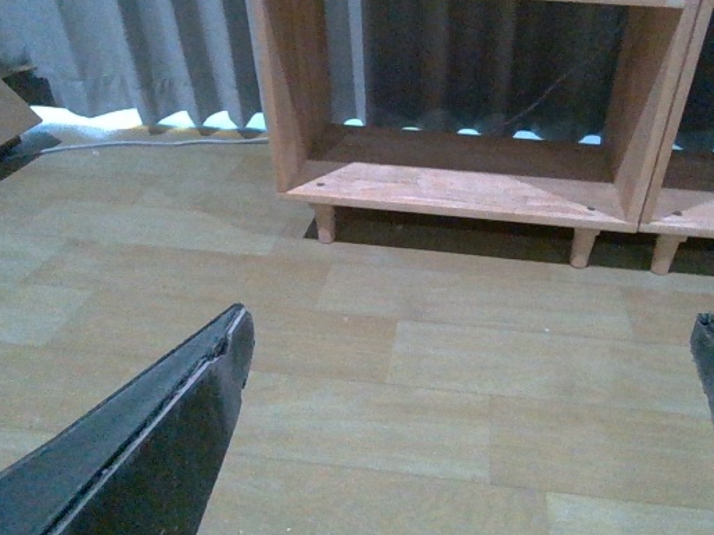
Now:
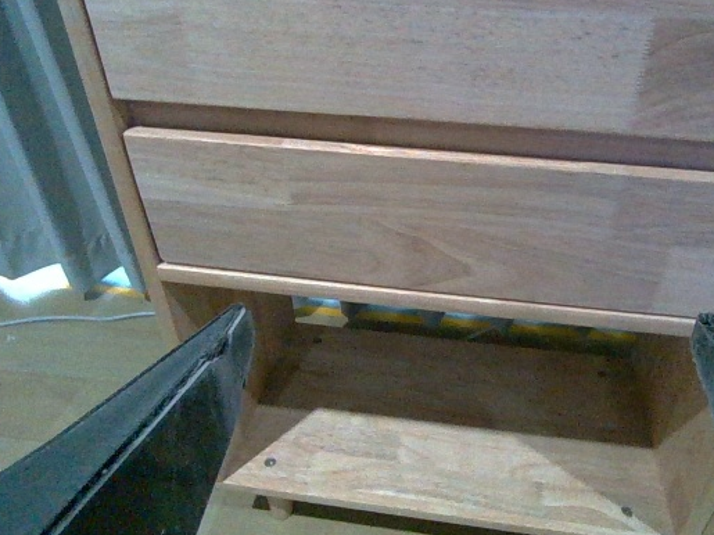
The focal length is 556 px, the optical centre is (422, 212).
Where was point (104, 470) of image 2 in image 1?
on the gripper
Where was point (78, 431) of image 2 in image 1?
on the gripper
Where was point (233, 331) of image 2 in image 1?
on the gripper
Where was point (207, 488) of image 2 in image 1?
on the gripper
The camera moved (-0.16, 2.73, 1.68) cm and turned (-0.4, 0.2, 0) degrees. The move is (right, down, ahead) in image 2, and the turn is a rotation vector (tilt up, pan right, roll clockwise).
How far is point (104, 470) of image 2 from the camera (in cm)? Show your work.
In image 1: it moves with the camera, so can't triangulate
Depth by eye ≈ 6.2 cm
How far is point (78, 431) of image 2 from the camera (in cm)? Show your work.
In image 1: it moves with the camera, so can't triangulate
Depth by eye ≈ 6.8 cm
